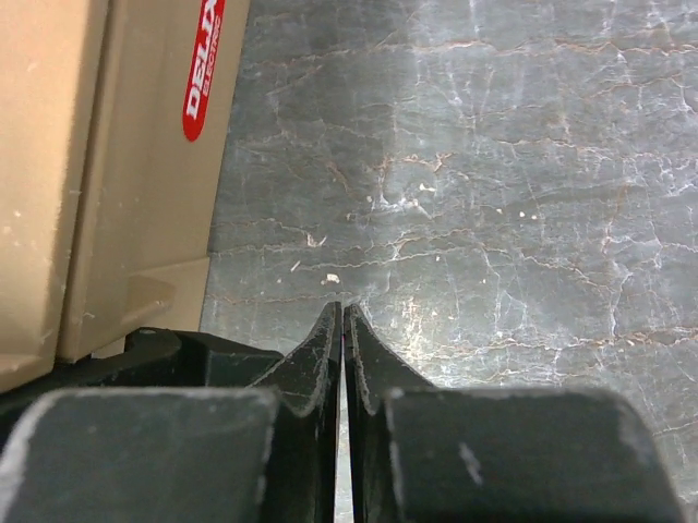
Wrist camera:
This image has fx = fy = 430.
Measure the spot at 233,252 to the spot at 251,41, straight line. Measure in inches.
4.8 inches.
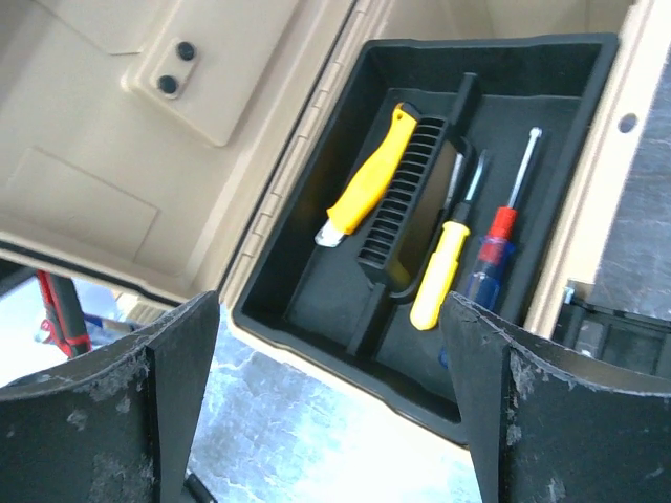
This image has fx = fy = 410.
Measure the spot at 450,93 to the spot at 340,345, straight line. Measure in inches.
9.5 inches.
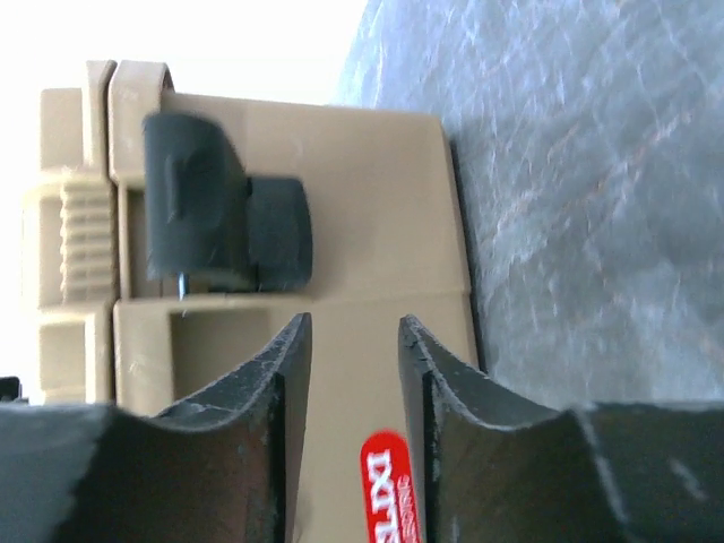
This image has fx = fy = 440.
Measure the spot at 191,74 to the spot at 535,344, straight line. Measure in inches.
22.3 inches.
